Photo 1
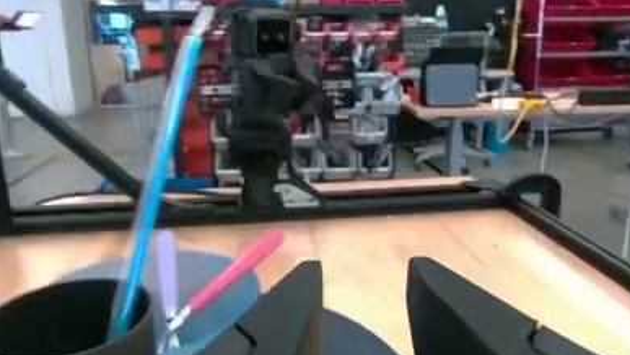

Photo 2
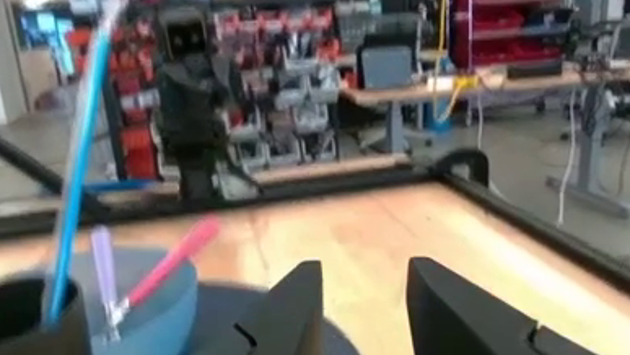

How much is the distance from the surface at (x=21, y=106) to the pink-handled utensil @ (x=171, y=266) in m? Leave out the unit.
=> 5.42
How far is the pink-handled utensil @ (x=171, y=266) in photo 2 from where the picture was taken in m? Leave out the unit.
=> 0.43
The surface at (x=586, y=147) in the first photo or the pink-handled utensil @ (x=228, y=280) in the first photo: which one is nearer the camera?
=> pink-handled utensil @ (x=228, y=280) in the first photo
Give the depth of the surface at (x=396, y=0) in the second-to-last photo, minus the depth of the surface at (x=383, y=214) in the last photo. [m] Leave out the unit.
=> 1.59
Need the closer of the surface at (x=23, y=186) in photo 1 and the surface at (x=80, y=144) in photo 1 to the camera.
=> surface at (x=80, y=144) in photo 1
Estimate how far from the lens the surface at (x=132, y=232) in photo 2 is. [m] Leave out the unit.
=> 0.70
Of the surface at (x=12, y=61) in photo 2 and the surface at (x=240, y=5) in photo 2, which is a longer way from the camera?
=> surface at (x=12, y=61) in photo 2
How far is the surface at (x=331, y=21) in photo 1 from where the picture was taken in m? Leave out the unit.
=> 2.32
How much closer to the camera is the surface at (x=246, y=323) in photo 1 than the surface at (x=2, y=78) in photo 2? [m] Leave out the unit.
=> 4.85
